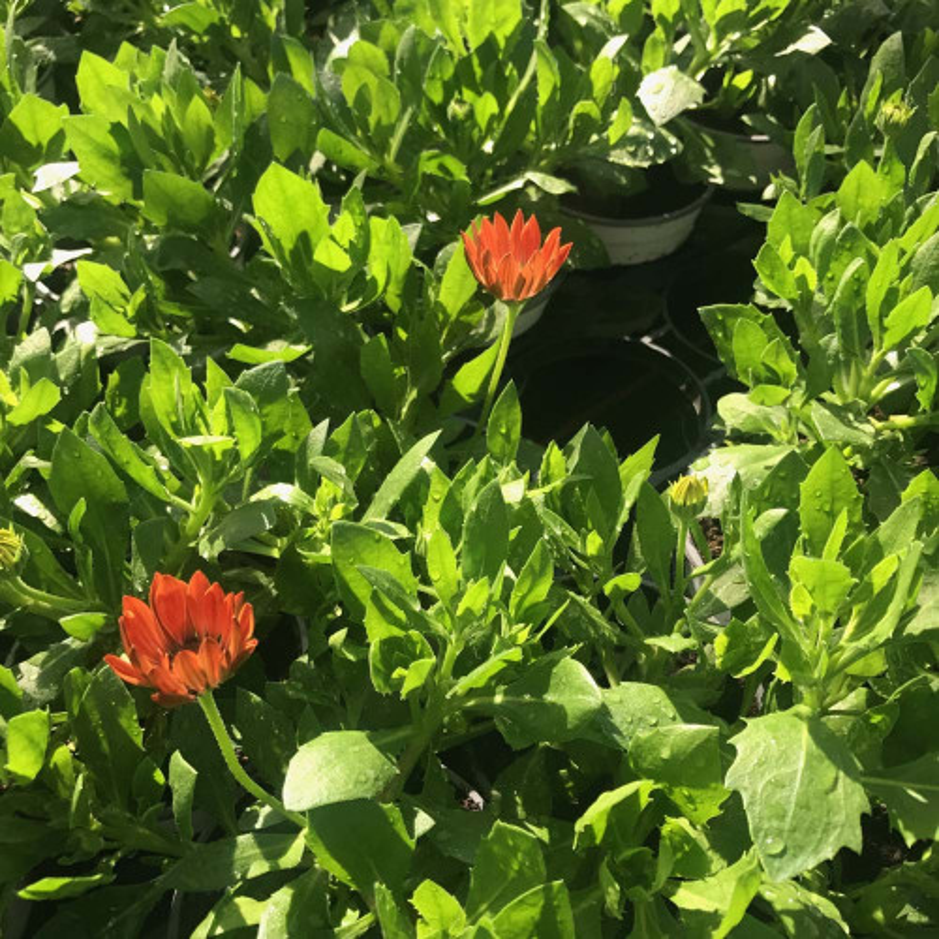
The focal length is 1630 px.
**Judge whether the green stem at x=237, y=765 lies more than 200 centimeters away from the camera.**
No.

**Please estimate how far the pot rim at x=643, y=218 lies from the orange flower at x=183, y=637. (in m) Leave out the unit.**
0.596

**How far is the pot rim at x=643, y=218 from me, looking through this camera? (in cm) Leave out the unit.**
113.6

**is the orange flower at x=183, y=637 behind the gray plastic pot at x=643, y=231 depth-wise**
No.

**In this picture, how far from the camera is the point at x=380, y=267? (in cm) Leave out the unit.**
82.5

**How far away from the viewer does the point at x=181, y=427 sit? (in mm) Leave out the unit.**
746

